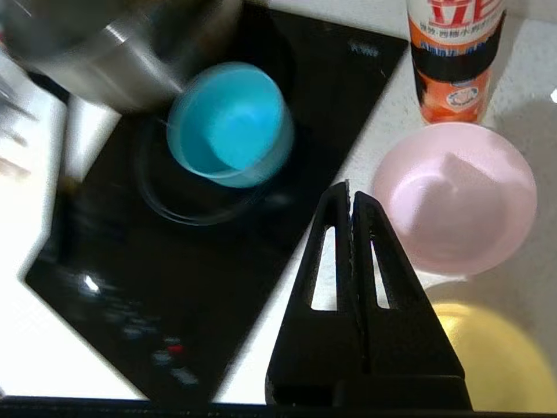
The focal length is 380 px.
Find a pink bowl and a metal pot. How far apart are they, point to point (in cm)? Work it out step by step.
Pink bowl: at (455, 186), depth ~ 32.5 cm
Metal pot: at (122, 50), depth ~ 33.2 cm
Gap across the image ~ 31.6 cm
Depth gap = 33.2 - 32.5 = 0.7 cm
Total distance = sqrt(gap across the image**2 + depth gap**2) = sqrt(31.6**2 + 0.7**2) = 31.6 cm
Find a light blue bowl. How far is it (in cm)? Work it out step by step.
Location: (231, 128)
Opposite edges: (186, 88), (280, 167)
Size in the image = sqrt((280 - 186)**2 + (167 - 88)**2) = 123 px
True size ~ 12.4 cm
Distance from the camera = focal length * true size / size in the image = 380 * 12.4 / 123 = 38.3 cm
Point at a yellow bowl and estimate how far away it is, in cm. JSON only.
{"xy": [509, 378], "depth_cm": 27.0}
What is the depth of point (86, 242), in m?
0.424
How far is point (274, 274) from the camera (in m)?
0.352
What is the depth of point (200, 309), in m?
0.366
